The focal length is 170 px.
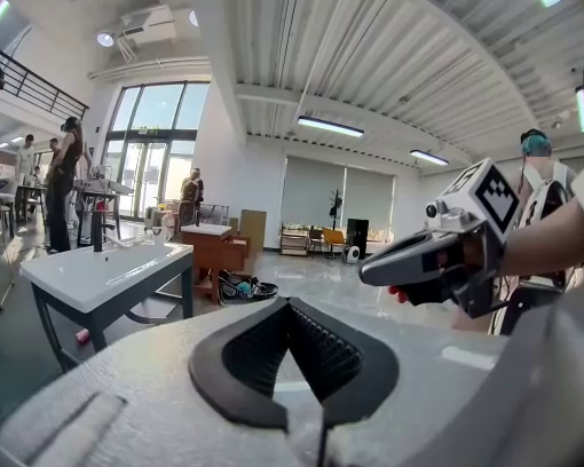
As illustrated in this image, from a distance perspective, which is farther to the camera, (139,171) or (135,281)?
(139,171)

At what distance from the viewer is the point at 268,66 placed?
165.2 cm

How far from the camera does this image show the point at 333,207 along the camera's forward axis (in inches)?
167.70

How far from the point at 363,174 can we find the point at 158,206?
18.613ft

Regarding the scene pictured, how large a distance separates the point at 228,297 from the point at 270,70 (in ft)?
9.586

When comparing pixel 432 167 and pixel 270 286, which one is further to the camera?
pixel 432 167

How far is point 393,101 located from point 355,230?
10.042ft

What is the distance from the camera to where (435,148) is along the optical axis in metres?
2.734

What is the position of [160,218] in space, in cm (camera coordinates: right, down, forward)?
(-277.4, -26.6, 314.8)

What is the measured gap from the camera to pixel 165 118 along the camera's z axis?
12.121ft

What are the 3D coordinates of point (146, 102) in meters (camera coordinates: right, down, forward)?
(-4.581, -3.933, 3.465)

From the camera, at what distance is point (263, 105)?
260.4cm

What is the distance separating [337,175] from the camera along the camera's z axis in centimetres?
450.3

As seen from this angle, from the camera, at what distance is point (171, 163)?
13.008 ft

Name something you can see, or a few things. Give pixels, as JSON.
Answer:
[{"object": "sink", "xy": [111, 272]}]

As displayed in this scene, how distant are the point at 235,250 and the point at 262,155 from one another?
318.3 centimetres

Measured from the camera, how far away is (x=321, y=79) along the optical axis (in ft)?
5.907

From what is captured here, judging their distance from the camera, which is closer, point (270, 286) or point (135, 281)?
point (135, 281)
